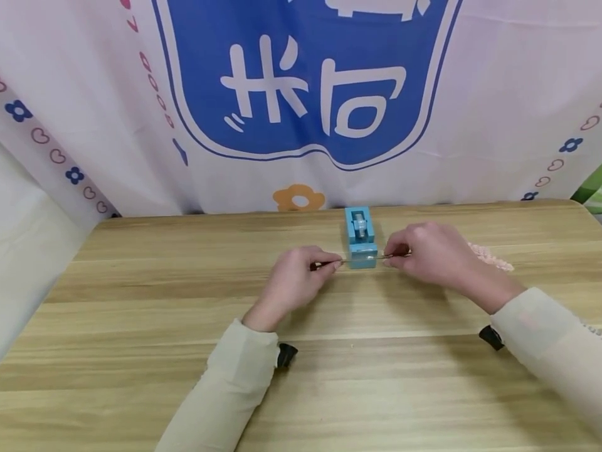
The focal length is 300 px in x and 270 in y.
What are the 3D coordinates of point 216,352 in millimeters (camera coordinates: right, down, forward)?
(-91, 153, 337)

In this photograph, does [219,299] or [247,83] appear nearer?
[247,83]

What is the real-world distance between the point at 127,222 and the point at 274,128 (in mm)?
398

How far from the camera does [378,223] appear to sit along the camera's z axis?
1.955 ft

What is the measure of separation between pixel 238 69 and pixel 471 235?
0.501 m

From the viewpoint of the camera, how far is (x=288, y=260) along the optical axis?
0.394 meters

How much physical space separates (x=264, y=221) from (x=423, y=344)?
37.5 cm

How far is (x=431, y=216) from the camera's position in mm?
597

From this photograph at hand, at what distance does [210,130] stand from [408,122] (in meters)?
0.314

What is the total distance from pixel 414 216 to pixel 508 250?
0.595 ft

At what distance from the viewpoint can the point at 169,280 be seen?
0.534 meters

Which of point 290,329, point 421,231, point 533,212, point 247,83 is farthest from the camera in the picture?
point 533,212

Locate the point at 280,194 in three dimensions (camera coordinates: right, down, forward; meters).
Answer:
(-0.040, -0.069, 0.599)

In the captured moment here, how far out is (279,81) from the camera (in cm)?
43.0

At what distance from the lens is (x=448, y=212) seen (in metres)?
0.600

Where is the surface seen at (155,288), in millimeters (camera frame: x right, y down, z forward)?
(-241, 115, 524)

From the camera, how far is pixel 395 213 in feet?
1.987

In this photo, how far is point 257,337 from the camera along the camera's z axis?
0.334 metres

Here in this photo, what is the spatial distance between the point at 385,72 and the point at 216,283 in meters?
0.437

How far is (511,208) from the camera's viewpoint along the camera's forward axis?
0.589 metres

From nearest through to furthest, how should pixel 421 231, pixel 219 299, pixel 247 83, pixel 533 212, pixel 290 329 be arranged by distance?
pixel 421 231 < pixel 247 83 < pixel 290 329 < pixel 219 299 < pixel 533 212

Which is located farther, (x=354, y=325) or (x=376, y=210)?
(x=376, y=210)

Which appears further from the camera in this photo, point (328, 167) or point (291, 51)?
point (328, 167)
